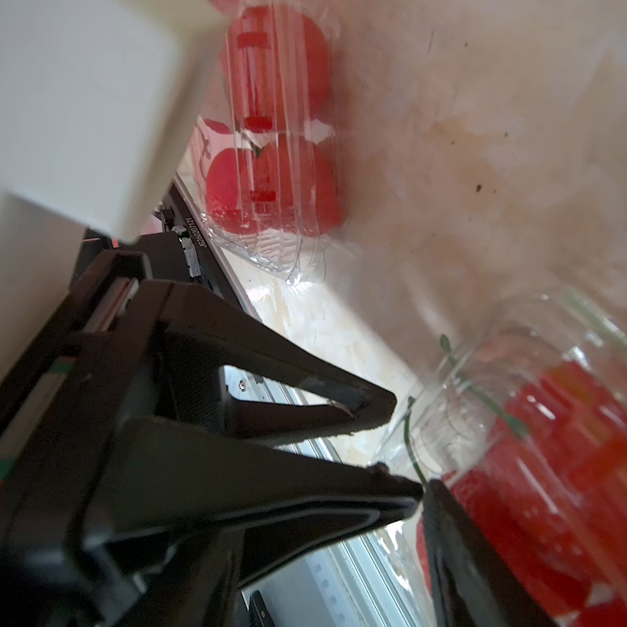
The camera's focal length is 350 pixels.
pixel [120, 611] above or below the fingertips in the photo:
below
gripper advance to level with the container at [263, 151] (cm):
7.9
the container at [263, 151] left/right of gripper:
left
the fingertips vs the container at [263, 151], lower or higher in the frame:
lower
